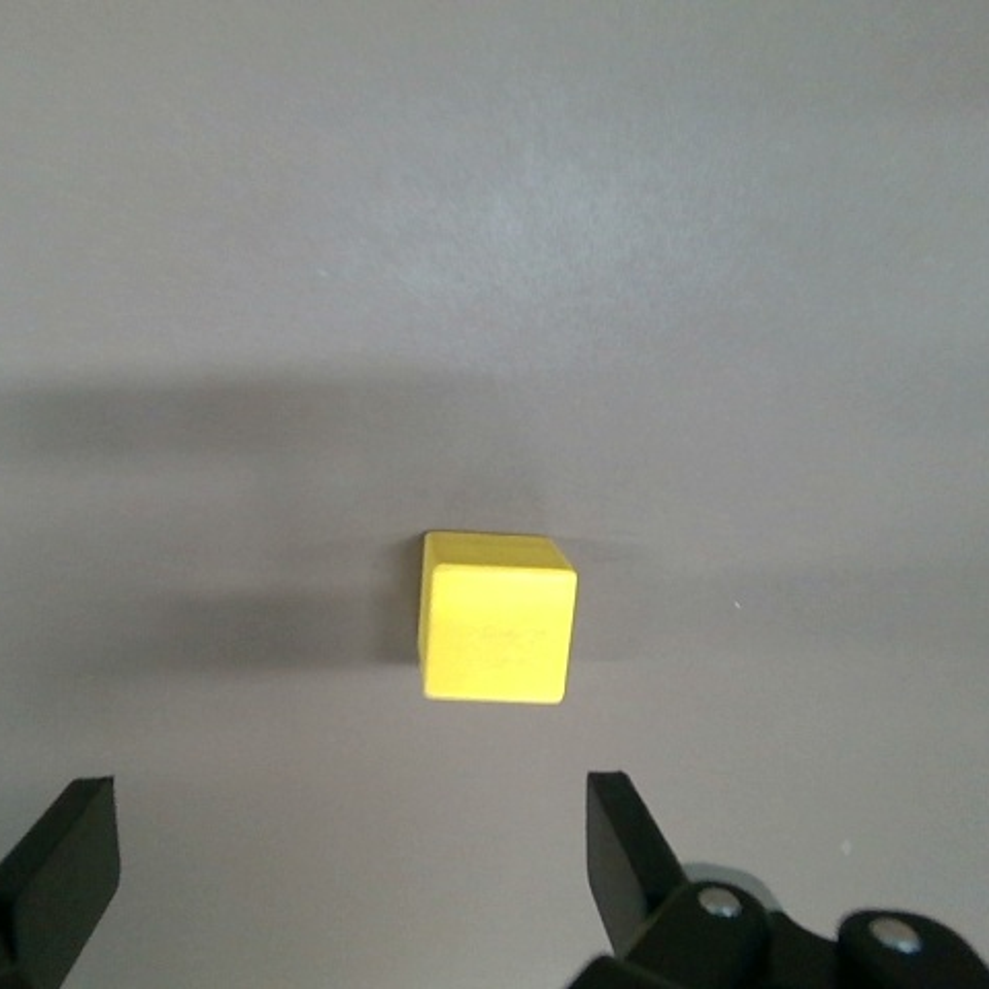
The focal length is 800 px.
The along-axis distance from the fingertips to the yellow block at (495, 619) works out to 10.6 cm.
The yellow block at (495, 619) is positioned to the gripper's right.
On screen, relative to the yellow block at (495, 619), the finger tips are lower.
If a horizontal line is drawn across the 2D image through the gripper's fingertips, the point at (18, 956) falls below it.
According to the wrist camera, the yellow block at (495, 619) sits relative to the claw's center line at 0.7 cm up.
